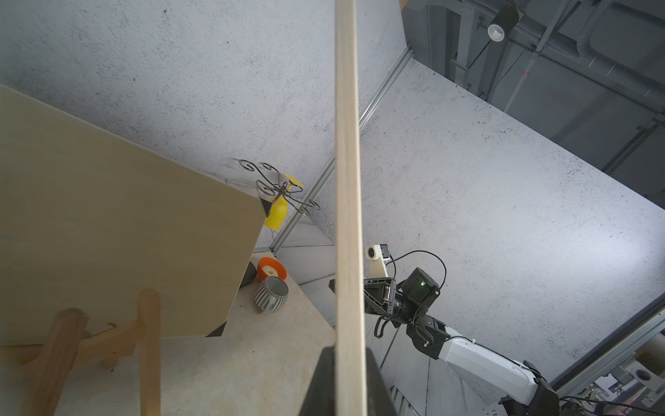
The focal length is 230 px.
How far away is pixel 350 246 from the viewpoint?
72 millimetres

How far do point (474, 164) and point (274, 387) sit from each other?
879mm

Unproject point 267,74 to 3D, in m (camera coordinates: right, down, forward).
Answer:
(-0.177, -0.335, 0.569)

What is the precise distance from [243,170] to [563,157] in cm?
98.6

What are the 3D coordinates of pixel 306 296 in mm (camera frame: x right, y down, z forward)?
(-138, 287, 937)

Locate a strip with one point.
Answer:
(347,181)

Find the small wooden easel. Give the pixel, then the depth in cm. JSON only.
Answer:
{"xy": [149, 342], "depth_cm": 28.8}

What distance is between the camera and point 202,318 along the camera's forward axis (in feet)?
1.572

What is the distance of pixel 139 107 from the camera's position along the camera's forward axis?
1.404 feet

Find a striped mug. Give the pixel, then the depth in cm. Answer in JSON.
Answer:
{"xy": [271, 293], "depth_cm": 68.4}

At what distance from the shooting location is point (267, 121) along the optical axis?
65.2cm

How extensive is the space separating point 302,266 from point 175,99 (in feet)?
2.350

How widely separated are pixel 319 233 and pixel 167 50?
0.722 metres

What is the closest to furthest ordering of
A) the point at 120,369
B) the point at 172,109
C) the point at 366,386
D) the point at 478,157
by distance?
the point at 366,386, the point at 120,369, the point at 172,109, the point at 478,157

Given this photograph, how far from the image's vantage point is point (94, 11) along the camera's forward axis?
1.077 ft

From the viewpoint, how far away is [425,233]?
87.2 cm

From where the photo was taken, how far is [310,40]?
23.50 inches

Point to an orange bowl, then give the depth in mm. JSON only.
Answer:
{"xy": [271, 267], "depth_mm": 839}

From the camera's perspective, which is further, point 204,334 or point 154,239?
point 204,334

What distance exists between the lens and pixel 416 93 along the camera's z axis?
0.884 m
